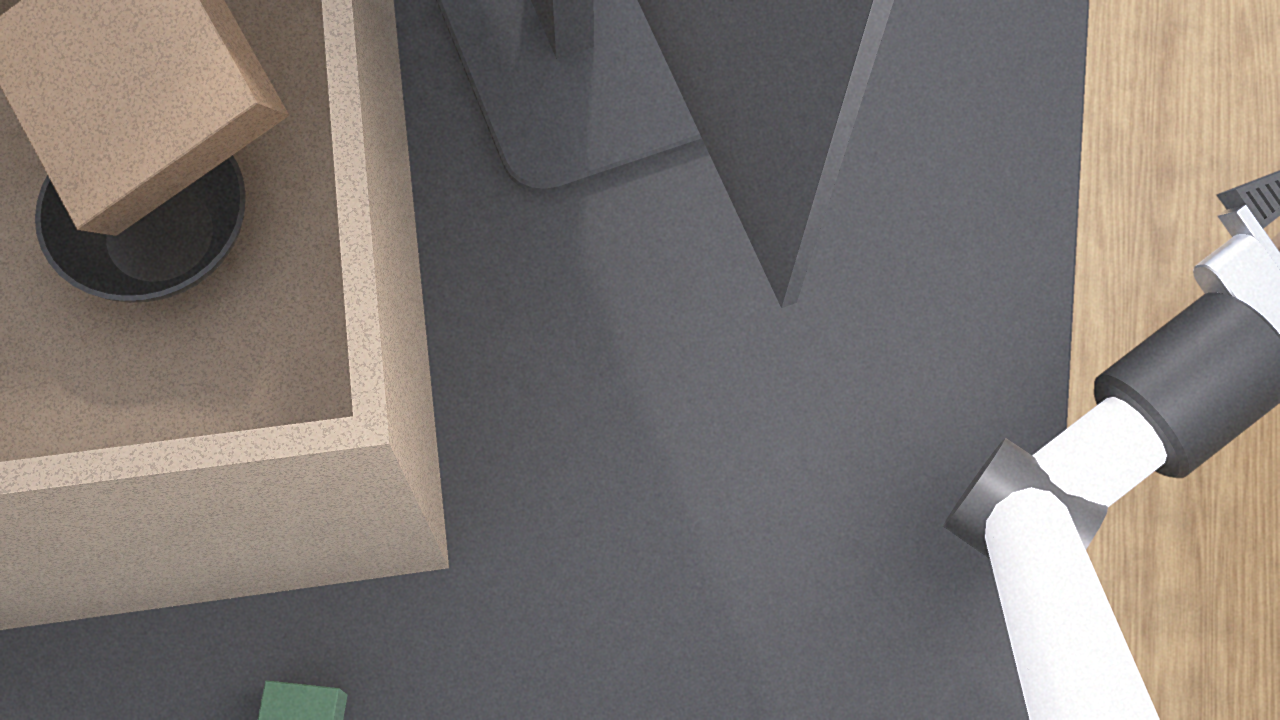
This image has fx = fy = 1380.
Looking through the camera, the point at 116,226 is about 766 mm away.
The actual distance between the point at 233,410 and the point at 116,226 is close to 121 mm.
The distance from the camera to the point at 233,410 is 771 mm.
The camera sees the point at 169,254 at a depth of 800 mm.
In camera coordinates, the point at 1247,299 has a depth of 667 mm.
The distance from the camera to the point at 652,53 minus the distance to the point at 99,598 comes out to 157 mm.
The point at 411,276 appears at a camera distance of 743 mm.
